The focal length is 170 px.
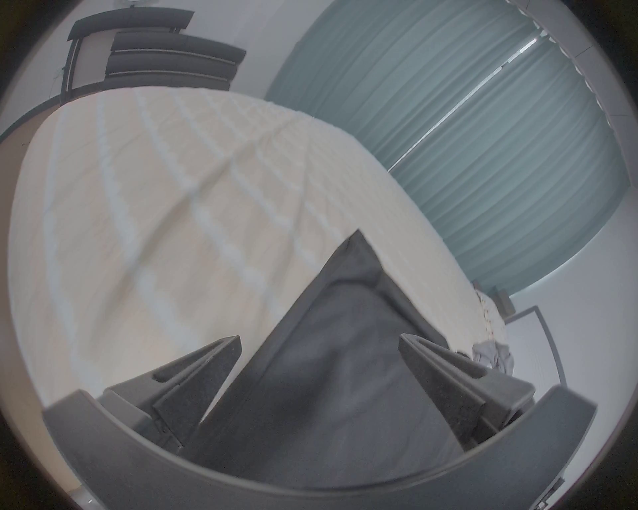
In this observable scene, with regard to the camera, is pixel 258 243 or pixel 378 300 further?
pixel 378 300

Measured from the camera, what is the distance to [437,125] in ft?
3.124

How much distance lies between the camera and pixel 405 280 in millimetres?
331

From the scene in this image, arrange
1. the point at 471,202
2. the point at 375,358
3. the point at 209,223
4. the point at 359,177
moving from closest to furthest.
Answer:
the point at 209,223, the point at 375,358, the point at 359,177, the point at 471,202

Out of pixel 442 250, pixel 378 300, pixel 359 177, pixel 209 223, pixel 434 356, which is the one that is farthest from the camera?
pixel 442 250

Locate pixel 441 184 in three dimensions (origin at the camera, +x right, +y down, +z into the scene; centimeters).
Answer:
(98.7, -56.3, 113.8)

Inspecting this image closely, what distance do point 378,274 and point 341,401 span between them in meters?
0.173

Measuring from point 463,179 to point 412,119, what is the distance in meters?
0.619

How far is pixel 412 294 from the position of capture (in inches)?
12.65

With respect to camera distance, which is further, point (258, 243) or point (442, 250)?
point (442, 250)

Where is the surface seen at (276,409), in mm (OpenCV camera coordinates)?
(-31, 113, 98)

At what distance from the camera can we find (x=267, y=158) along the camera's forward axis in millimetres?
268

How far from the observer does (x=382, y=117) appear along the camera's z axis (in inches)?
44.33

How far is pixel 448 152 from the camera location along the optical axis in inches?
39.68

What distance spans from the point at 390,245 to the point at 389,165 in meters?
1.244

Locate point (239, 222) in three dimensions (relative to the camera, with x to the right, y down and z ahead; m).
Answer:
(-0.083, -0.034, 0.171)

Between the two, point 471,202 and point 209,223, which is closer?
point 209,223

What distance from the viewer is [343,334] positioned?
16.5 centimetres

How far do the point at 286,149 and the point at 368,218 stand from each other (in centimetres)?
23.1

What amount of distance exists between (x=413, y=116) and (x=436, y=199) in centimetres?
69.5

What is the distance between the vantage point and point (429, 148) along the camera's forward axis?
3.507 feet

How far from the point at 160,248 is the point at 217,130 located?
24.5cm

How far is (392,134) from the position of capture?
115.9 centimetres
